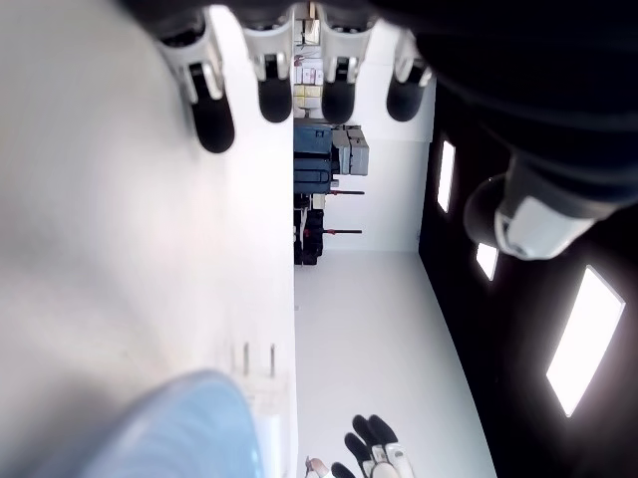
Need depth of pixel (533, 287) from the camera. Close to 248 centimetres.
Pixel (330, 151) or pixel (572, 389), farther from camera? It's pixel (330, 151).
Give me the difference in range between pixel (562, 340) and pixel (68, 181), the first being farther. Just about 201 centimetres.
